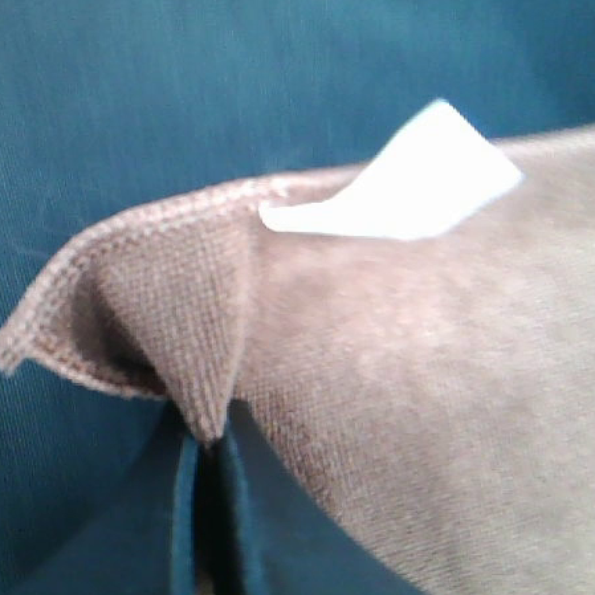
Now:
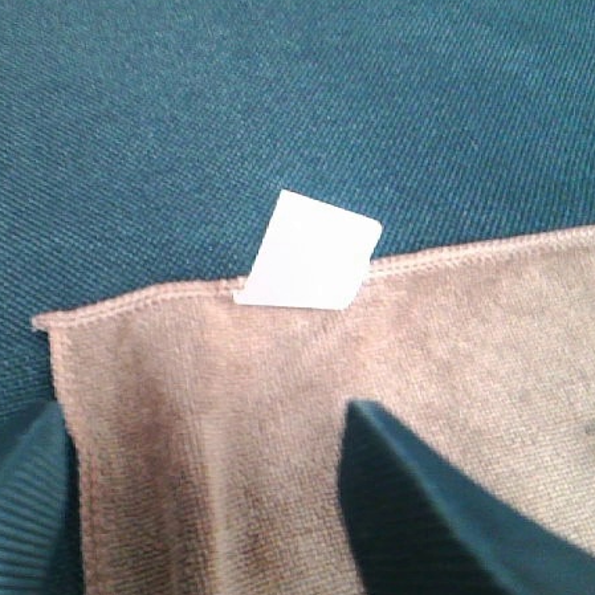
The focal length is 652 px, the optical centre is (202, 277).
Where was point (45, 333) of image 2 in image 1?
moved
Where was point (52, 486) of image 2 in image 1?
on the gripper
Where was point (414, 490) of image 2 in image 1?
on the gripper
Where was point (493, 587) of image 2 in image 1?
on the gripper
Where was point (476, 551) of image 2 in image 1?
on the gripper
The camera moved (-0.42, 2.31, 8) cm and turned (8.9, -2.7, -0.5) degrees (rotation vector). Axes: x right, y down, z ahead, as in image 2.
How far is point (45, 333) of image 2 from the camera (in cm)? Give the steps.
In image 1: it moved, so can't triangulate
Estimated depth ≈ 16.7 cm
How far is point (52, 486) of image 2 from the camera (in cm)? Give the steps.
In image 1: it moves with the camera, so can't triangulate
Estimated depth ≈ 11.1 cm
